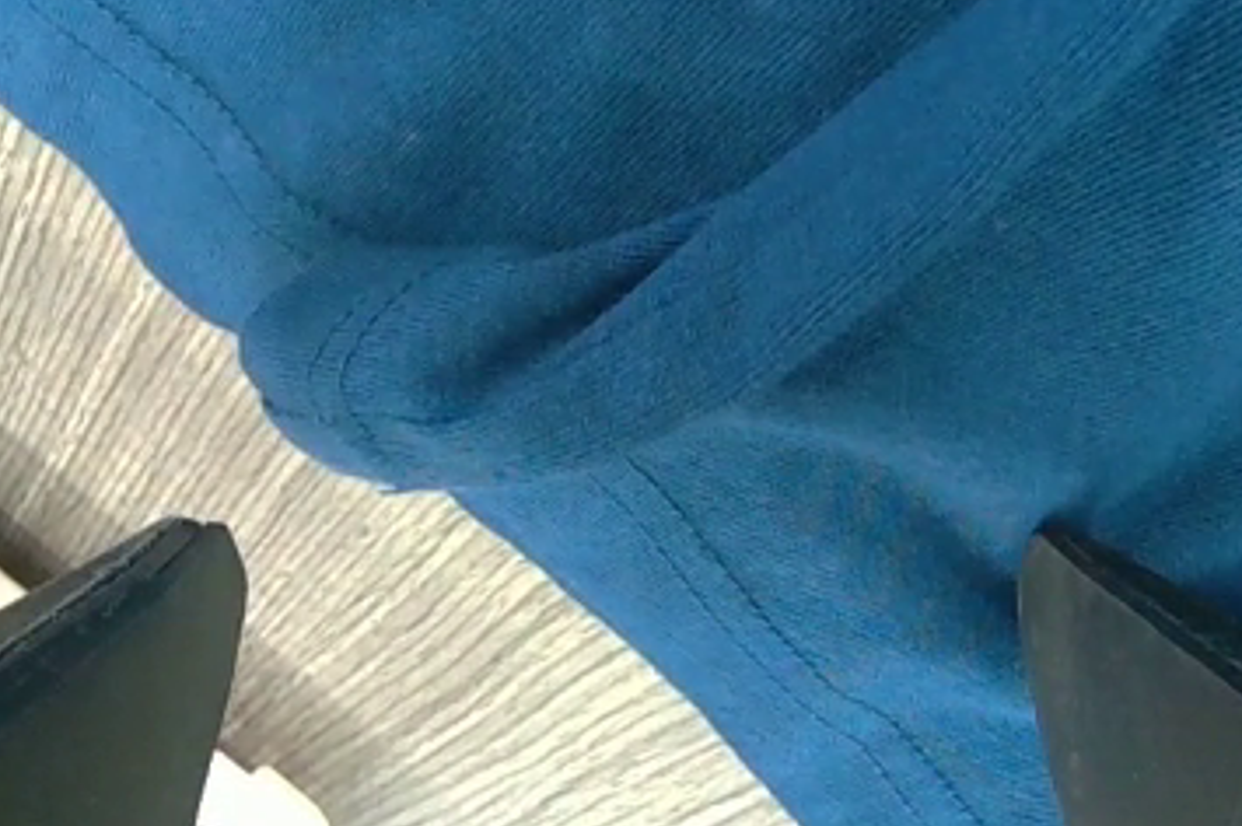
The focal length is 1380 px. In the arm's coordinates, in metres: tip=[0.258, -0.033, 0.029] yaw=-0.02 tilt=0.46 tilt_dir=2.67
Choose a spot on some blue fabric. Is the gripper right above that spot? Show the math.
Blue fabric: at (802, 64)
Where the gripper would land: (679, 468)
Error right in the image ~ 0.009 m
Error up in the image ~ 0.050 m
Image right, in the arm's axes = (cos(yaw), sin(yaw)) = (cos(-0.02), sin(-0.02)) = (1.000, -0.020)
Image up, in the arm's axes = (-sin(yaw), cos(yaw)) = (0.020, 1.000)
Move = error right * image right + error up * image up = 0.009 * (1.000, -0.020) + 0.050 * (0.020, 1.000) = (0.010, 0.050) m
Target = tip + move = (0.258, -0.033) + (0.010, 0.050) = (0.268, 0.017) m
Distance to move = sqrt(0.010**2 + 0.050**2) = 0.051 m
Lined up (within 0.02 m)? 0.051 >= 0.02, so no
